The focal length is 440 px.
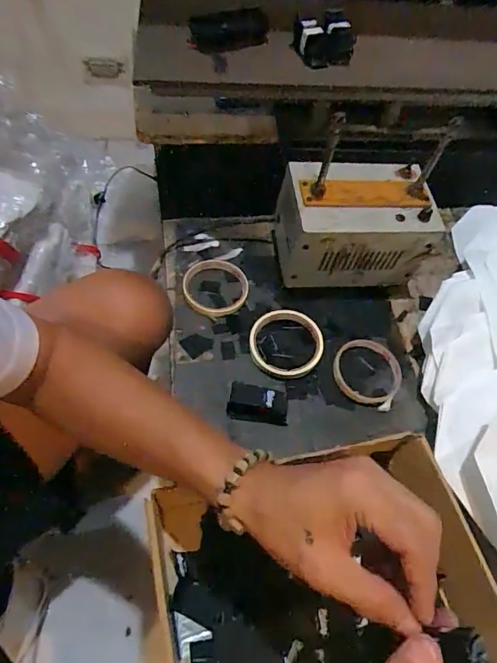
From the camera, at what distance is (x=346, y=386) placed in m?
0.534

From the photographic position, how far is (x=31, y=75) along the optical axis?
4.302 feet

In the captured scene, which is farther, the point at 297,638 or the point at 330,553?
the point at 297,638

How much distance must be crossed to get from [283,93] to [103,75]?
81.8 centimetres

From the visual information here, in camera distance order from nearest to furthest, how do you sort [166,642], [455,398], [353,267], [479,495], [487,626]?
1. [487,626]
2. [479,495]
3. [455,398]
4. [353,267]
5. [166,642]

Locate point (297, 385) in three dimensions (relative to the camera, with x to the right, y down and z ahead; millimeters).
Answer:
(58, 64, 524)

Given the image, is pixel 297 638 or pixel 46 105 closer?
pixel 297 638

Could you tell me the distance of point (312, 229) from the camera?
0.503 meters

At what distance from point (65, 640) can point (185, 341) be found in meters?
0.514

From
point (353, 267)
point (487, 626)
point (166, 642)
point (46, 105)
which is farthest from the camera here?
point (46, 105)

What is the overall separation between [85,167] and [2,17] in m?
0.483

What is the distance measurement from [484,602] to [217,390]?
311 millimetres

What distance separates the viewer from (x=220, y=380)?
0.518 metres

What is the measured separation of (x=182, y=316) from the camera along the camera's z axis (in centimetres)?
56.0

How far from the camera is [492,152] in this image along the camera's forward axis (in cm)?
74.3

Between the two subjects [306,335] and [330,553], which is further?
[306,335]

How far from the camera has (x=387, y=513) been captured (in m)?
0.265

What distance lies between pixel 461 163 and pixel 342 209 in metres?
0.371

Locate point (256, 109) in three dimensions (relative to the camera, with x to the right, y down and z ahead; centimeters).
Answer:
(1.2, -32.1, 63.5)

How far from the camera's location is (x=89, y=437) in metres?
0.355

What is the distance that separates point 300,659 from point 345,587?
0.554 feet

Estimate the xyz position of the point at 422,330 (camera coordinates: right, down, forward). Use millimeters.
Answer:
(216, -2, 555)

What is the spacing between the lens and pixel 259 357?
543 mm
